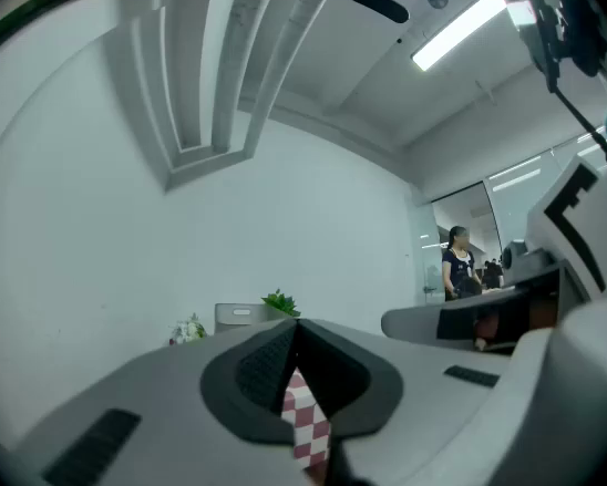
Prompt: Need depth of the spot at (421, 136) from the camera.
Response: 2.292 metres

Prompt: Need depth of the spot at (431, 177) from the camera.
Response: 2.279 metres

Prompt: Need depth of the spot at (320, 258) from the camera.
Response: 1.211 metres

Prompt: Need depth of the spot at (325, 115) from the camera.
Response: 1.773 metres

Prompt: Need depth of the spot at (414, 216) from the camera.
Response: 2.032 metres

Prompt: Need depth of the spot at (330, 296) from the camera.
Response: 1.194 metres

